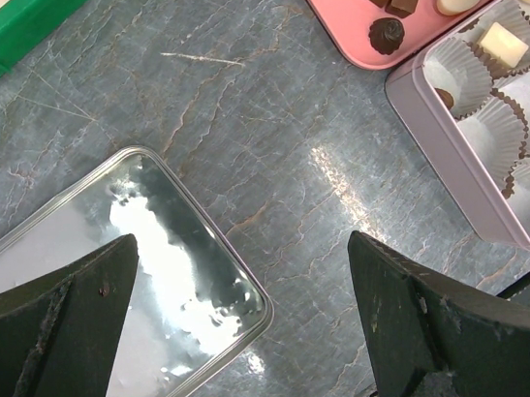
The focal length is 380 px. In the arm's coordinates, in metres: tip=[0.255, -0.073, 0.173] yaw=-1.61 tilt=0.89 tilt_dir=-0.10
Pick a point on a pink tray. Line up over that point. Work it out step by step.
Pink tray: pixel (348, 14)
Spot straight below the gripper: (232, 218)
Gap right in the image ≈ 0.098 m
Gap up in the image ≈ 0.170 m
Image right, in the arm's axes = (cos(yaw), sin(yaw)) = (cos(-1.61), sin(-1.61)) = (-0.039, -0.999)
Image up, in the arm's axes = (-sin(yaw), cos(yaw)) = (0.999, -0.039)
Move = gap right * image right + gap up * image up = 0.098 * (-0.039, -0.999) + 0.170 * (0.999, -0.039) = (0.166, -0.105) m
New position = tip + move = (0.255, -0.073) + (0.166, -0.105) = (0.421, -0.178) m
Length of the move = sqrt(0.166^2 + (-0.105)^2) = 0.196 m
Already lined up (within 0.02 m)? 0.196 >= 0.02, so no
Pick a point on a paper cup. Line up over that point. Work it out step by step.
Paper cup: pixel (452, 71)
Spot straight below the gripper: (232, 218)
Gap right in the image ≈ 0.185 m
Gap up in the image ≈ 0.121 m
Image right, in the arm's axes = (cos(yaw), sin(yaw)) = (cos(-1.61), sin(-1.61)) = (-0.039, -0.999)
Image up, in the arm's axes = (-sin(yaw), cos(yaw)) = (0.999, -0.039)
Move = gap right * image right + gap up * image up = 0.185 * (-0.039, -0.999) + 0.121 * (0.999, -0.039) = (0.114, -0.190) m
New position = tip + move = (0.255, -0.073) + (0.114, -0.190) = (0.369, -0.263) m
Length of the move = sqrt(0.114^2 + (-0.190)^2) = 0.222 m
Already lined up (within 0.02 m)? 0.222 >= 0.02, so no
